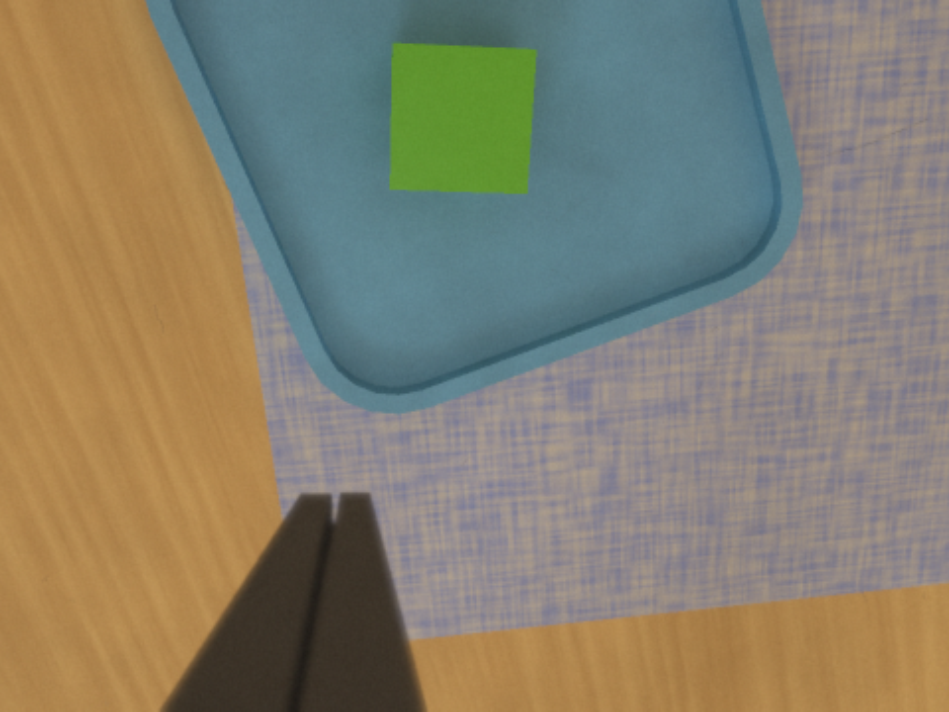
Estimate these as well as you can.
Gripper aimed at the tray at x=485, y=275, within 2cm? True or false?
false

What horizontal-and-vertical displacement aligns the gripper with the surface at x=570, y=594 in centimetres? Round it.
6cm right, then 16cm down

How far do I shift left or right to line up with the block in centimetres? Round it.
2cm right

I need to know whether the surface at x=744, y=297 is less than 20cm from the hand's fingertips. True or false?
false

Need the vertical delta between the gripper's pointing axis and the surface at x=414, y=643 in gripper coordinates. Give it in centimetres. Round it.
18cm down

How far away along the pointing direction is the tray from the gripper fingertips in centimetres? Round it.
21cm

